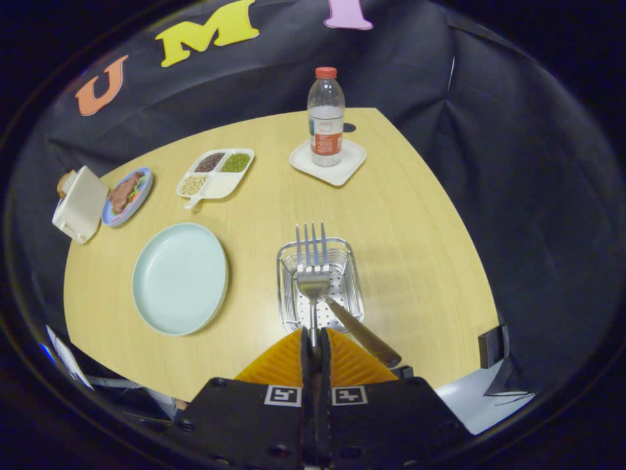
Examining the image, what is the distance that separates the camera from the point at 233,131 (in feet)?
1.738

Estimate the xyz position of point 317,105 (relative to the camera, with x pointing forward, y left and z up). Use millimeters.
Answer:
(282, -4, 244)

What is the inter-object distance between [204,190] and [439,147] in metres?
0.958

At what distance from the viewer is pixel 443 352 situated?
218 millimetres

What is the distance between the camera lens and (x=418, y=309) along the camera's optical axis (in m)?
0.262

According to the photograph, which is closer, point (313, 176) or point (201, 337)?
point (201, 337)

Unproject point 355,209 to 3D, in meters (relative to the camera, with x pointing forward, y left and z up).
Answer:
(0.359, -0.074, 0.050)

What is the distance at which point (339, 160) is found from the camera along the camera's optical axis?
0.406m

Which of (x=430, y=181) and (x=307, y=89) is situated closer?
(x=430, y=181)

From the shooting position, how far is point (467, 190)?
2.267ft

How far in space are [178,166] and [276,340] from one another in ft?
1.792

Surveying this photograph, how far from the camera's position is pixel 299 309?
26.5 cm

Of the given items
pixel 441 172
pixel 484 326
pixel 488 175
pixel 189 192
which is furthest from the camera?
pixel 441 172

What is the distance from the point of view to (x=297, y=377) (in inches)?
2.97

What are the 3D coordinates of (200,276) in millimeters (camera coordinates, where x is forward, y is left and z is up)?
(296, 181, -74)

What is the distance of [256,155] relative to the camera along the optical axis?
451mm

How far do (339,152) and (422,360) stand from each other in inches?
17.29

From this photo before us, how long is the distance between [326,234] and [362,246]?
0.062 meters

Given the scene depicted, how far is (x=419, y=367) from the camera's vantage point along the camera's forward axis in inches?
8.25

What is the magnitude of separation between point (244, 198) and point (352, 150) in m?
0.264

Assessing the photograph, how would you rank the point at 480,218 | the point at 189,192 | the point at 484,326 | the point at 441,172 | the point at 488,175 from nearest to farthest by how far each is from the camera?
the point at 484,326 < the point at 189,192 < the point at 488,175 < the point at 480,218 < the point at 441,172

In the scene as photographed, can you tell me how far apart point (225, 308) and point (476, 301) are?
16.10 inches

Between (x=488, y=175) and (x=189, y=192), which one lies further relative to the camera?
(x=488, y=175)
